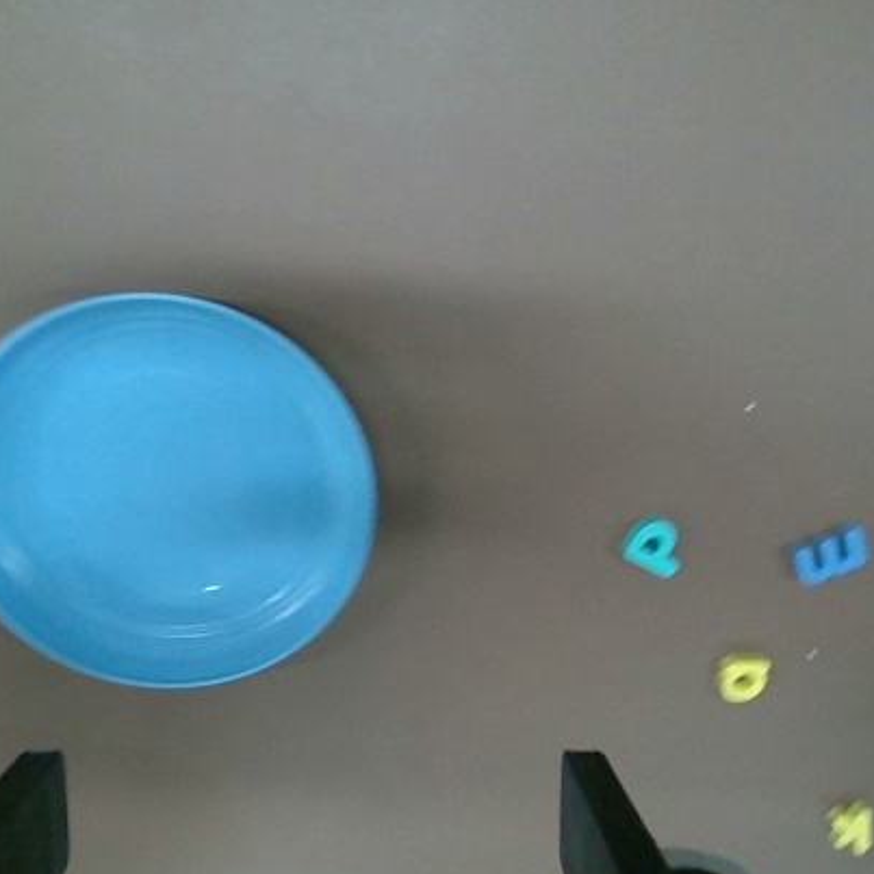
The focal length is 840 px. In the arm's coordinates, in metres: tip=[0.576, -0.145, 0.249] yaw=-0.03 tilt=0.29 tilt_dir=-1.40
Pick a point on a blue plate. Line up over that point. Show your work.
Blue plate: at (159, 491)
Going straight down, the gripper lands at: (314, 402)
Gap right in the picture ≈ -0.076 m
Gap up in the picture ≈ -0.044 m
Picture right, in the arm's axes = (cos(yaw), sin(yaw)) = (cos(-0.03), sin(-0.03)) = (1.000, -0.030)
Picture up, in the arm's axes = (-sin(yaw), cos(yaw)) = (0.030, 1.000)
Move = gap right × picture right + gap up × picture up = -0.076 × (1.000, -0.030) + (-0.044) × (0.030, 1.000) = (-0.077, -0.042) m
New position = tip + move = (0.576, -0.145) + (-0.077, -0.042) = (0.499, -0.187) m
Distance to move = √((-0.077)² + (-0.042)²) = 0.088 m
Lined up before the move (within 0.02 m)? 0.088 ≥ 0.02, so no
